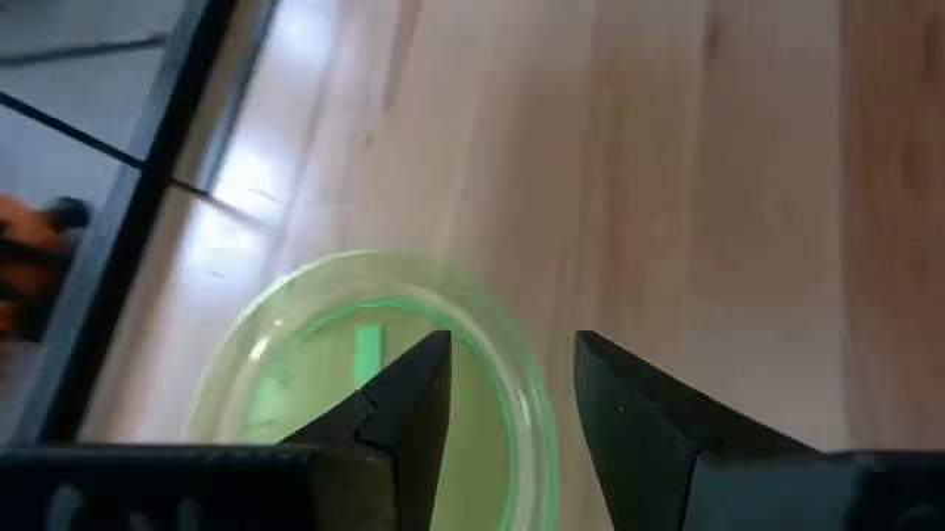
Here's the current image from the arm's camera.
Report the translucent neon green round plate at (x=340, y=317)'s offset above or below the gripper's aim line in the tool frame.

1.5 inches down

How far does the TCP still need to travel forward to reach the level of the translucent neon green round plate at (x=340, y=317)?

3.8 inches

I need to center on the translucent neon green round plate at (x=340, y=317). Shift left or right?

Left

